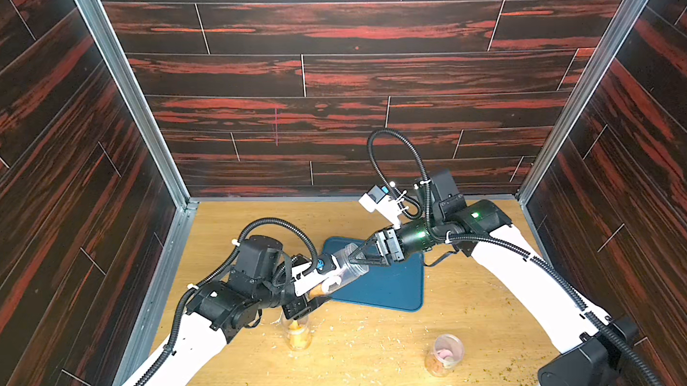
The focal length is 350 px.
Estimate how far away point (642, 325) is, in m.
0.78
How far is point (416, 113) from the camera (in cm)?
98.1
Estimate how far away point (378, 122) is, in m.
1.01
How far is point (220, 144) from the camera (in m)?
1.07
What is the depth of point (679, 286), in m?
0.69
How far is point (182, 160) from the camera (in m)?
1.13
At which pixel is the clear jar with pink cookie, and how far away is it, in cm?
(447, 355), 83.7 cm
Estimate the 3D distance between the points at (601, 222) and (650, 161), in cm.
18.7
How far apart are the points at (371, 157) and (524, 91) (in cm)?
60.5
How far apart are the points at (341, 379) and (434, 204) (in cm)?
49.5
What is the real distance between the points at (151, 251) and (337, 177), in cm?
61.4
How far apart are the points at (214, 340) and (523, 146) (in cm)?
104.8
